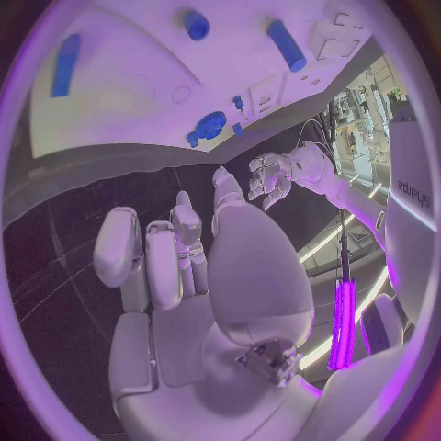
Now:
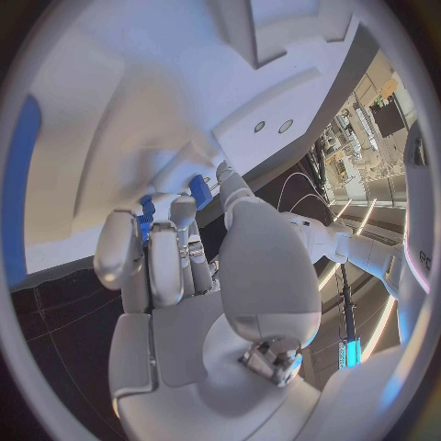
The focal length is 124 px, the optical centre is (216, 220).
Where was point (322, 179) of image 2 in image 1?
[333, 139]
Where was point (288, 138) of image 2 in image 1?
[313, 90]
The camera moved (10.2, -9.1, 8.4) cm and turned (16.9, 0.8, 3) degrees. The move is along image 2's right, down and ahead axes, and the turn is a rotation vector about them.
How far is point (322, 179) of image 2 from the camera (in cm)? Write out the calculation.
In image 1: (333, 139)
Lens distortion: too large to triangulate
Depth ≈ 50.1 cm
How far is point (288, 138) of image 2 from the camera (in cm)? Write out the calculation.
In image 1: (313, 90)
Lens distortion: too large to triangulate
Depth ≈ 15.9 cm
